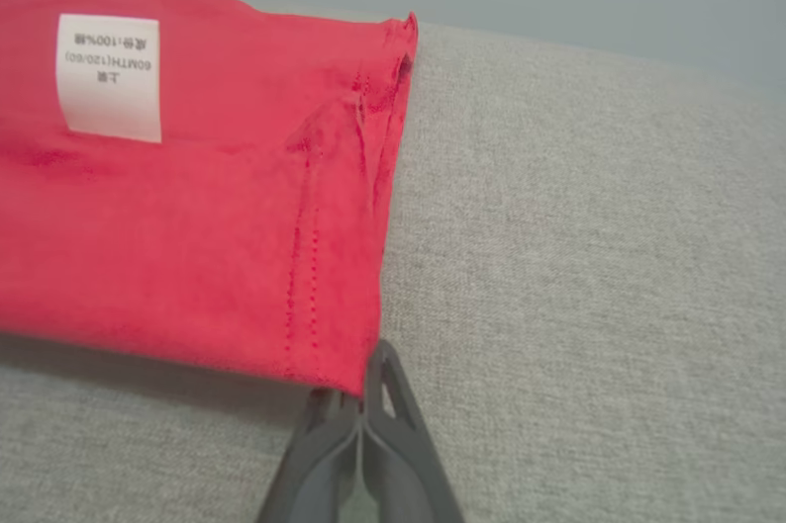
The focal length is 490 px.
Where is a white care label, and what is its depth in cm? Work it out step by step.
Pixel: (106, 43)
Endpoints: (108, 16), (108, 134)
Apparent size = 134 - 16 = 118 px
Actual size ≈ 3.0 cm
Distance = focal length · actual size / apparent size = 490 · 3.0 / 118 = 12.5 cm
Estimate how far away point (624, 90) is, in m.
0.25
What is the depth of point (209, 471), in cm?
9.9
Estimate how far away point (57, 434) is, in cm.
10.0
